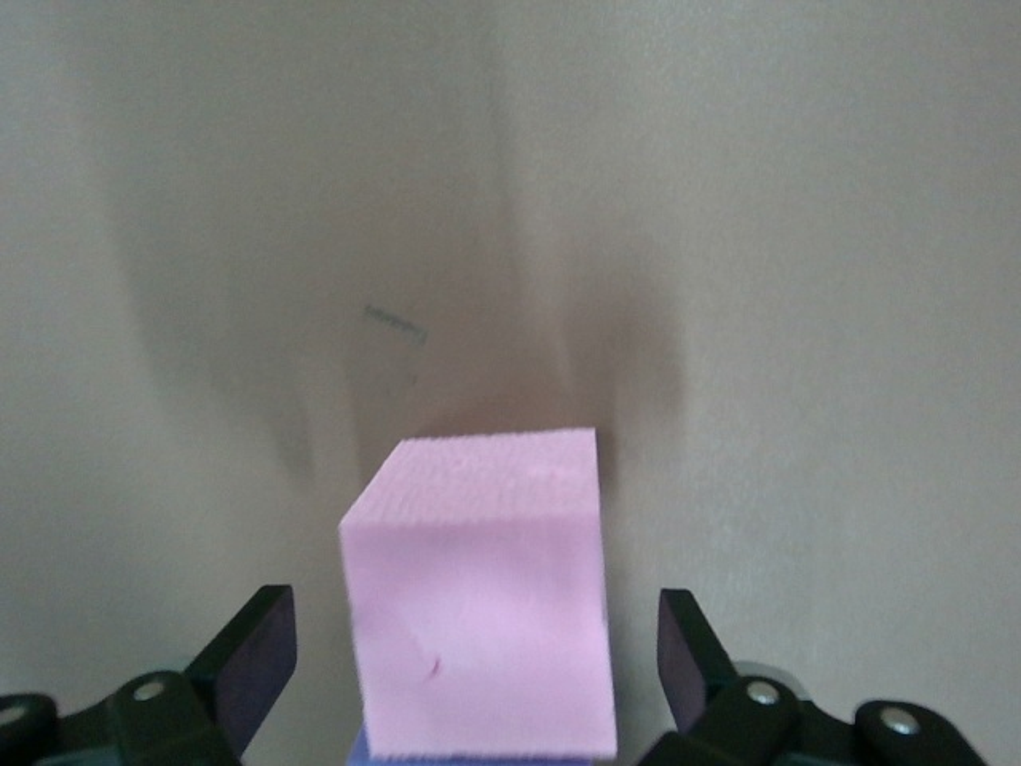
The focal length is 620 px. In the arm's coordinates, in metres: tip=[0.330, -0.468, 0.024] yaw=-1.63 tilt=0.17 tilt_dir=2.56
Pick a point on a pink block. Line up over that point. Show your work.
Pink block: pixel (473, 543)
Where the gripper would land: (476, 623)
Gap right in the picture ≈ 0.006 m
Gap up in the picture ≈ 0.040 m
Picture right, in the arm's axes = (cos(yaw), sin(yaw)) = (cos(-1.63), sin(-1.63)) = (-0.059, -0.998)
Picture up, in the arm's axes = (-sin(yaw), cos(yaw)) = (0.998, -0.059)
Move = gap right · picture right + gap up · picture up = 0.006 · (-0.059, -0.998) + 0.040 · (0.998, -0.059) = (0.040, -0.008) m
Goal = tip + move = (0.330, -0.468) + (0.040, -0.008) = (0.370, -0.476) m
Distance to move = √(0.040² + (-0.008)²) = 0.041 m
Lined up before moving (within 0.02 m)? 0.041 ≥ 0.02, so no
